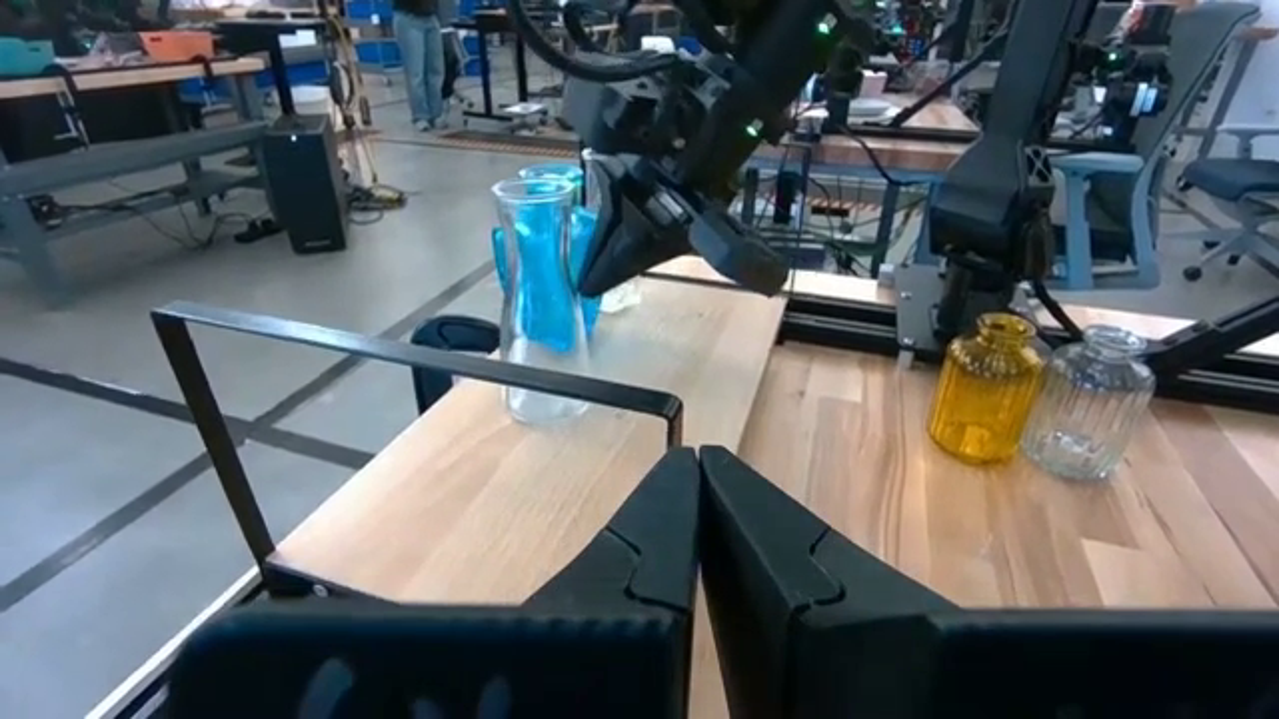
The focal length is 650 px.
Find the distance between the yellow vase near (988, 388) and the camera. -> 43.1 centimetres
